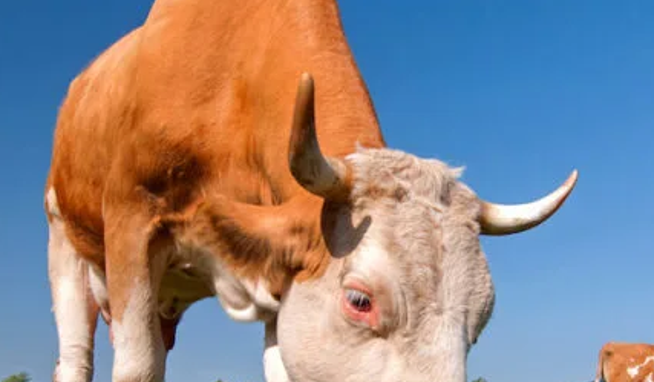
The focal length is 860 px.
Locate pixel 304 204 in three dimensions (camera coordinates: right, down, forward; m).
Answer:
(-0.12, 0.08, 4.60)

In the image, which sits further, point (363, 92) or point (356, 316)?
point (363, 92)

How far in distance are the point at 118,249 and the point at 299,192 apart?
156 cm

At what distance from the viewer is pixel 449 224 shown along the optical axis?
4.31 m

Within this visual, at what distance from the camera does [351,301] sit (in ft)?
13.9

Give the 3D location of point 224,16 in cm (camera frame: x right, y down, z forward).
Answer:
(-70, -120, 619)

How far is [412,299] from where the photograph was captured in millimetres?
4079

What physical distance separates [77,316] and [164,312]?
2.30ft

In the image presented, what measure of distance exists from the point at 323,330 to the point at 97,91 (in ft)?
10.5

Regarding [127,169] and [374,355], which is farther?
[127,169]

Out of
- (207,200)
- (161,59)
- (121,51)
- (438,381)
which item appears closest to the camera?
(438,381)

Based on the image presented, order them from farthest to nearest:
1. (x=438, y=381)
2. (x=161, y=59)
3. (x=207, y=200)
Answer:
(x=161, y=59) > (x=207, y=200) > (x=438, y=381)

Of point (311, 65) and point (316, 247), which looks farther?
point (311, 65)

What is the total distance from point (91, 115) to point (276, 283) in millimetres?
2527

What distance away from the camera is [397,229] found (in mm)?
4239

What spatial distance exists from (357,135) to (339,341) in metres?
1.37

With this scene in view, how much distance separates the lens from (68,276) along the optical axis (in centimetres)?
740

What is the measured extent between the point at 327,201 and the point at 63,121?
13.6 ft

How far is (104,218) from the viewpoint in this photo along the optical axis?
5828mm

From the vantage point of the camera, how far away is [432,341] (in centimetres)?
403

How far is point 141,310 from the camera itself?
560 cm

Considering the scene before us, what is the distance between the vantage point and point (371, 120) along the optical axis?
17.4 feet

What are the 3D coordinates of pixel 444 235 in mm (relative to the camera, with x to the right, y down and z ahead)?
(595, 224, 4264)
